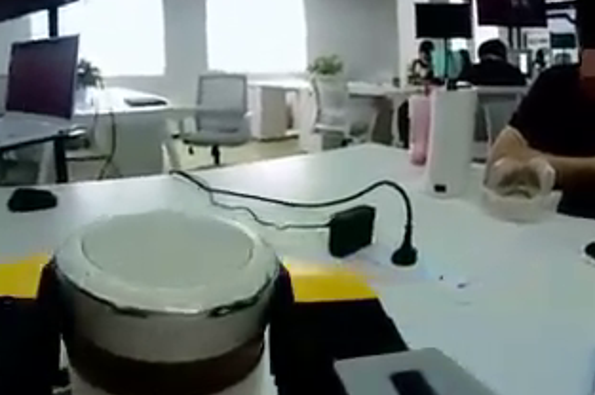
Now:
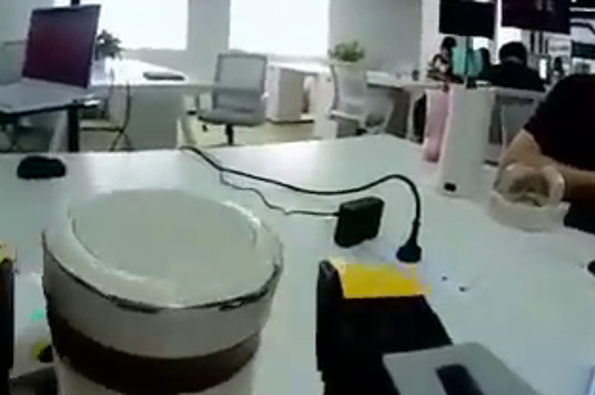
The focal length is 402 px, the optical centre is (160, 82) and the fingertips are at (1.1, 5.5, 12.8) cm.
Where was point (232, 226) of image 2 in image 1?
[229, 239]
